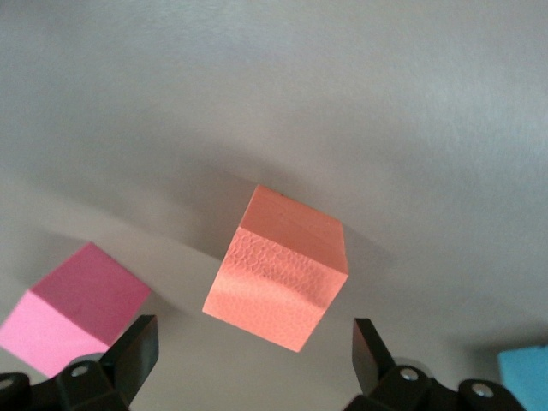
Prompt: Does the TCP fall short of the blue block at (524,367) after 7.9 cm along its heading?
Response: no

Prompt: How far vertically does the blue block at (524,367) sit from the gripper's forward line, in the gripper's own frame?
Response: 5.4 cm down

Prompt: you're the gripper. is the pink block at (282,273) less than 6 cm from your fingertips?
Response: yes

